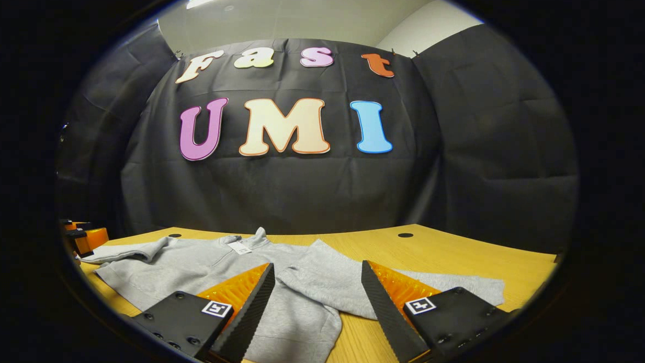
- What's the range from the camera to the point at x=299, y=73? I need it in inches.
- about 29.1 inches
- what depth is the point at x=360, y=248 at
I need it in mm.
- about 471 millimetres
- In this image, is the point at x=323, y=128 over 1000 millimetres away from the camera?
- no
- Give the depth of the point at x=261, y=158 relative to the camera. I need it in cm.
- about 66.6 centimetres
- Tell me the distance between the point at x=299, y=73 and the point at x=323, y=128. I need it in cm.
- about 39.6 centimetres
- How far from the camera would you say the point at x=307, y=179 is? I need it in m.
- about 0.686 metres
